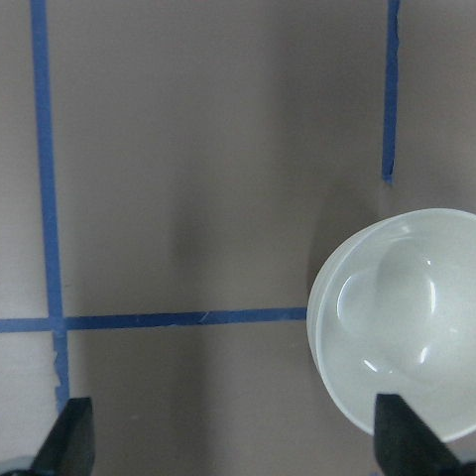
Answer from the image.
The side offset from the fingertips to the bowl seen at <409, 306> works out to 14.9 centimeters right.
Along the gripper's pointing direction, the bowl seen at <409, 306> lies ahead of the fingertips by 19.0 centimeters.
